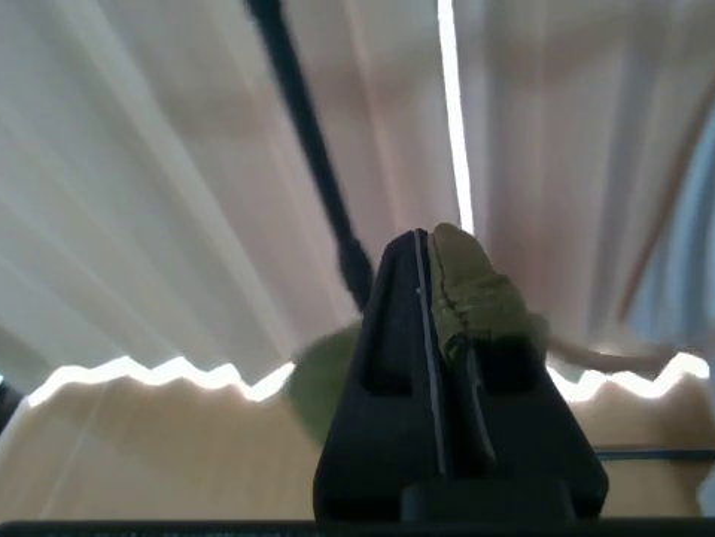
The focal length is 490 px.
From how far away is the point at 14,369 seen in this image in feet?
4.654

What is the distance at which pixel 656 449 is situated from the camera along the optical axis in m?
0.974

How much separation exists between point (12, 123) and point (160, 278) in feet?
1.171

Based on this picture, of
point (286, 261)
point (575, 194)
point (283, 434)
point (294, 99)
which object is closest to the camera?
point (294, 99)

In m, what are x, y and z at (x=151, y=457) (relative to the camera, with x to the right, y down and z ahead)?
(-0.528, 0.485, 1.287)

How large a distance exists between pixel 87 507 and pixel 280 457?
1.640 feet

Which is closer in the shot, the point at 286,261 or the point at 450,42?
the point at 450,42

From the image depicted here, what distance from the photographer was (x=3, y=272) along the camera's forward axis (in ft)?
3.563

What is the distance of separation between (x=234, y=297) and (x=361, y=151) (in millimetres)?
519

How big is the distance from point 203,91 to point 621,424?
3.422ft

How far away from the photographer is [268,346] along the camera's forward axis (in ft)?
4.119

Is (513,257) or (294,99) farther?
(513,257)

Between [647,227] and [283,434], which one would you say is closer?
[647,227]

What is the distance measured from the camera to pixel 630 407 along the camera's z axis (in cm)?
103.8

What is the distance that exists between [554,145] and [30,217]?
0.897m

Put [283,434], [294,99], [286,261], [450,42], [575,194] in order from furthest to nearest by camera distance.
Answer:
[283,434] > [286,261] > [575,194] > [450,42] > [294,99]

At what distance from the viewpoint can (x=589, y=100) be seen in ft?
1.934

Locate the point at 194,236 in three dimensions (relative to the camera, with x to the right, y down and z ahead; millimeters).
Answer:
(-311, -63, 959)

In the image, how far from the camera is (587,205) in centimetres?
70.5

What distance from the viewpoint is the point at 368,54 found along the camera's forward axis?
627mm

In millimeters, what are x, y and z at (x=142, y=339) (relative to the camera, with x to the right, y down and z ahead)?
(-524, 173, 1229)

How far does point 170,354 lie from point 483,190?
935 mm

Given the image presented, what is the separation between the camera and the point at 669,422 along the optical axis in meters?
0.997
